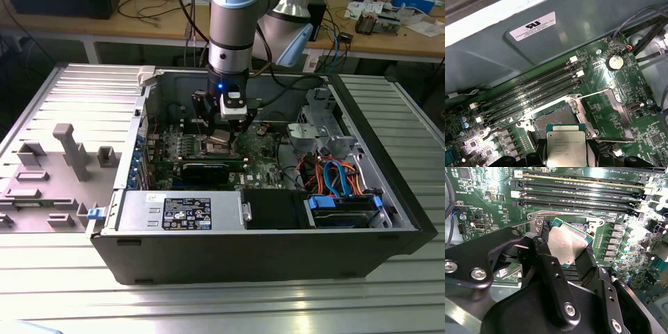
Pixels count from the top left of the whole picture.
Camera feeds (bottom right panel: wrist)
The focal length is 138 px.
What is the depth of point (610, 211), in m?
0.18
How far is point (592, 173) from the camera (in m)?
0.15
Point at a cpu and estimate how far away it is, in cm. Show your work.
Location: (567, 240)
Endpoints: (549, 235), (581, 252)
Size in the image = √((581 - 549)² + (252 - 235)²) = 36 px
Actual size ≈ 3.9 cm
Depth = focal length · actual size / size in the image = 138 · 3.9 / 36 = 14.9 cm
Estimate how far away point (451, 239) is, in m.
0.21
